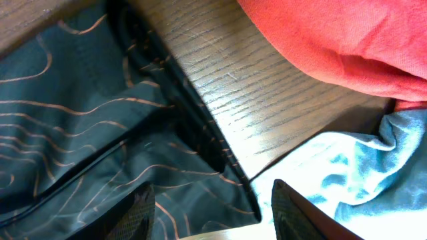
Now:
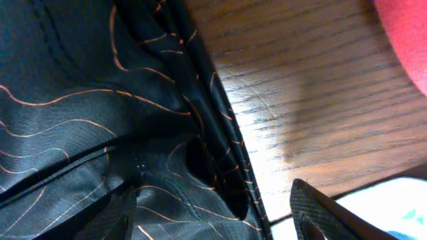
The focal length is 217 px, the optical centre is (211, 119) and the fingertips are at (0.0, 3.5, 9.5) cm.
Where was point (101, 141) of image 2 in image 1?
[118, 136]
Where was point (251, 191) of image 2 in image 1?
[229, 157]
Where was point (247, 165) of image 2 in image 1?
[221, 136]
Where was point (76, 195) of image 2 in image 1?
[104, 179]
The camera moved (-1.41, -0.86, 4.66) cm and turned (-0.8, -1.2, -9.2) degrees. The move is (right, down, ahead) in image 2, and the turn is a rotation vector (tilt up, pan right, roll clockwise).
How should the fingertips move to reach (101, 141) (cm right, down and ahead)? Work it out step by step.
Same point in image 1: (118, 136)
Lens distortion: small
Without the rotation = (118, 136) rotated by (0.8, 1.2, 9.2) degrees = (122, 118)
Shift in y = 118 - 141 = -23 px
Pixels from centre = 118 - 119 = -1 px
Depth = (focal length * move down - pixels from centre * move ahead) / shift = (217 * (-0.86) - (-1) * 4.66) / (-23) = (-186.62 - (-4.66)) / (-23) = -181.96 / (-23) = 7.9 cm
Right of the camera = (x - centre x) * depth / focal length = (101 - 211) * 7.9 / 217 = -4.0 cm
Down from the camera = (y - centre y) * depth / focal length = (141 - 119) * 7.9 / 217 = 0.8 cm
From the fingertips = (right, down, depth) - fingertips = (-4.0, 0.8, 7.9) - (0.0, 3.5, 9.5) = (-4.0, -2.7, -1.6) cm
Between the fingers? no
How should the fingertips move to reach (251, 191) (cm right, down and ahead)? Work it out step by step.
Same point in image 1: (229, 157)
Lens distortion: small
Without the rotation = (229, 157) rotated by (0.8, 1.2, 9.2) degrees = (227, 157)
Shift in y = 157 - 191 = -34 px
Pixels from centre = 157 - 119 = 38 px
Depth = (focal length * move down - pixels from centre * move ahead) / shift = (217 * (-0.86) - 38 * 4.66) / (-34) = (-186.62 - 177.08) / (-34) = -363.7 / (-34) = 10.7 cm
Right of the camera = (x - centre x) * depth / focal length = (251 - 211) * 10.7 / 217 = 2.0 cm
Down from the camera = (y - centre y) * depth / focal length = (191 - 119) * 10.7 / 217 = 3.6 cm
From the fingertips = (right, down, depth) - fingertips = (2.0, 3.6, 10.7) - (0.0, 3.5, 9.5) = (2.0, 0.1, 1.2) cm
Between the fingers? maybe
